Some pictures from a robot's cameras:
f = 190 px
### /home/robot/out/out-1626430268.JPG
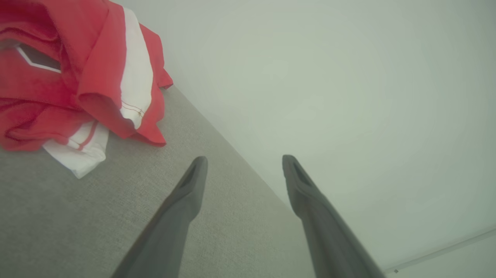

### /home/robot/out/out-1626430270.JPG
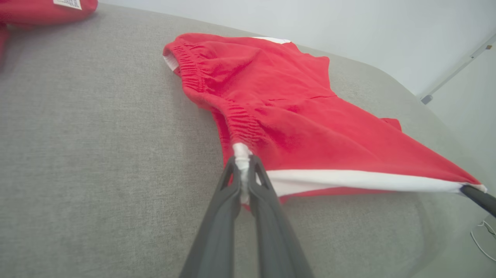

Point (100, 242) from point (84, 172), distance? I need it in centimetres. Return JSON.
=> {"answer_cm": 5.2}
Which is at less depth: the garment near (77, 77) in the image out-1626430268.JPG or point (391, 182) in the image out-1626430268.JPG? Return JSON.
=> {"answer": "garment near (77, 77) in the image out-1626430268.JPG"}
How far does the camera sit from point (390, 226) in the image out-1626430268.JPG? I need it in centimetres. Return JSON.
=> {"answer_cm": 99.1}
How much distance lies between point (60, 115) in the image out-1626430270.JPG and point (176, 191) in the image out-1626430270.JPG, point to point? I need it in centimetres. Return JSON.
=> {"answer_cm": 11.5}
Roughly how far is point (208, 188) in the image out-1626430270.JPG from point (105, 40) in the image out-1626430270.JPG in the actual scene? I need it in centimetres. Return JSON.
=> {"answer_cm": 22.3}
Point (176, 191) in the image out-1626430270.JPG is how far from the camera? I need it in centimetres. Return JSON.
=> {"answer_cm": 15.0}
